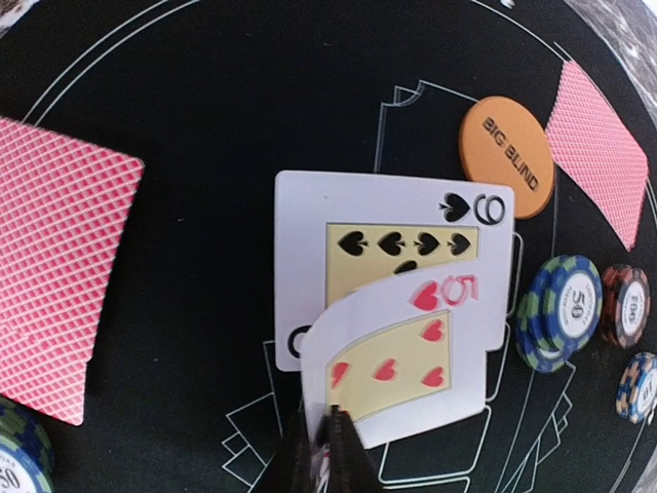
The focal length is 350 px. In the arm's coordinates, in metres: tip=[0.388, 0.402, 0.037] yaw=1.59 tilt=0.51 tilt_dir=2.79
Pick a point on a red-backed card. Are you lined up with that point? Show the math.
Red-backed card: at (67, 189)
Going straight down, the gripper lands at: (314, 411)
Error right in the image ~ -0.075 m
Error up in the image ~ 0.069 m
Image right, in the arm's axes = (cos(yaw), sin(yaw)) = (cos(1.59), sin(1.59)) = (-0.019, 1.000)
Image up, in the arm's axes = (-sin(yaw), cos(yaw)) = (-1.000, -0.019)
Move = error right * image right + error up * image up = -0.075 * (-0.019, 1.000) + 0.069 * (-1.000, -0.019) = (-0.068, -0.076) m
Goal = tip + move = (0.388, 0.402) + (-0.068, -0.076) = (0.320, 0.326) m
Length of the move = sqrt((-0.068)**2 + (-0.076)**2) = 0.102 m
Lined up (within 0.02 m)? 0.102 >= 0.02, so no
